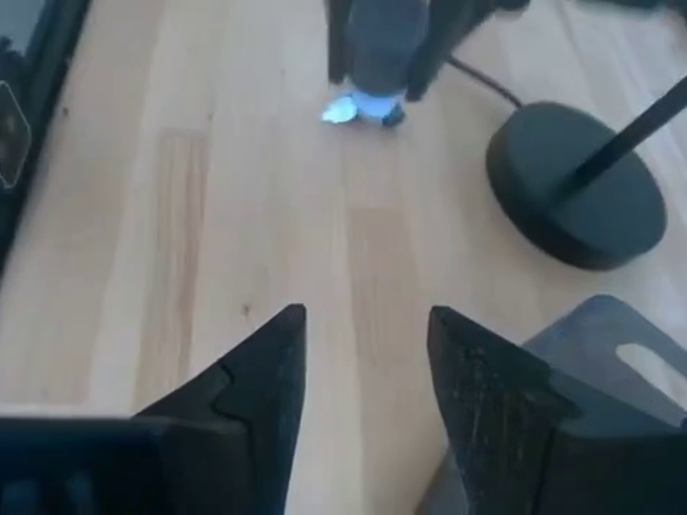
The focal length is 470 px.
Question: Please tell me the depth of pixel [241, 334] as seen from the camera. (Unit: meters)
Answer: Roughly 0.26 m.

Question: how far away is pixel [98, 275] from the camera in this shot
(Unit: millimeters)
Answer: Maybe 245 mm.

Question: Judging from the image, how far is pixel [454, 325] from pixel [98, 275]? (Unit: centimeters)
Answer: It's about 22 cm.

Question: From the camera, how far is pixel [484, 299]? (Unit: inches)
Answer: About 13 in from the camera.

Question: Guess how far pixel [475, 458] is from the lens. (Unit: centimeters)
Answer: 8 cm from the camera.

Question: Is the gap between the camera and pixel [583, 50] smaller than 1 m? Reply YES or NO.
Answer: YES

